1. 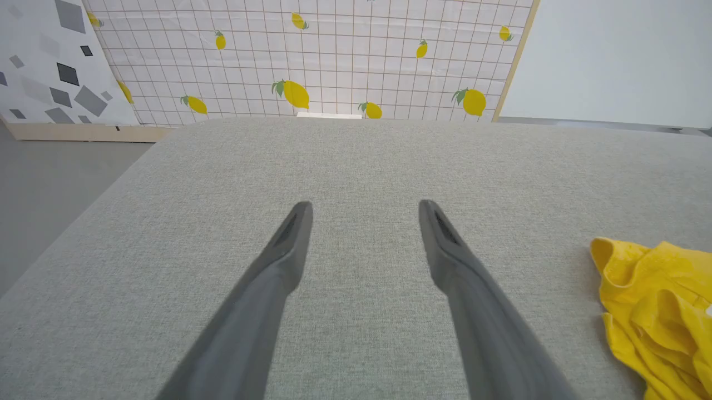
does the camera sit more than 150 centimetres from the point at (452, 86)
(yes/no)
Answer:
no
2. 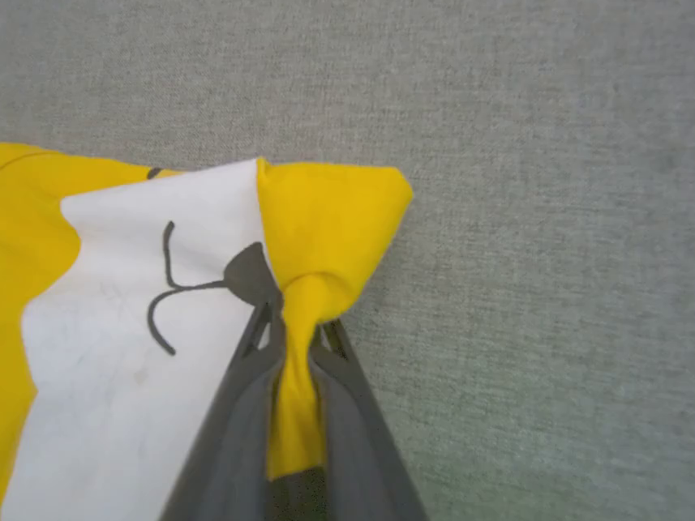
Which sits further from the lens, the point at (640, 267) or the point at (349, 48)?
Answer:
the point at (349, 48)
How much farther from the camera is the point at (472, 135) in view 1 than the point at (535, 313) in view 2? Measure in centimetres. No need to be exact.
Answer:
27 centimetres
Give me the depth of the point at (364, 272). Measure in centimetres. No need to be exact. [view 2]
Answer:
9 centimetres
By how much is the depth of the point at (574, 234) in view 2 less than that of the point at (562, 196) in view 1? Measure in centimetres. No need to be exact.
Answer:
15 centimetres
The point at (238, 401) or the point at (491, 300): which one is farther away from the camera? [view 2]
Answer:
the point at (491, 300)
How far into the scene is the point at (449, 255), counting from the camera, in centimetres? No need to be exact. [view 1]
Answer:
8 centimetres
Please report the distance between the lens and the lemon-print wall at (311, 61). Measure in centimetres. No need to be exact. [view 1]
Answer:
82 centimetres
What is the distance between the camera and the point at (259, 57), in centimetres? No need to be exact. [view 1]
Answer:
81 centimetres
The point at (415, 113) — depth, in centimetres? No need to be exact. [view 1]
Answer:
92 centimetres
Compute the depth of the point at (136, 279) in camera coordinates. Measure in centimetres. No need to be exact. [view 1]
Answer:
20 centimetres
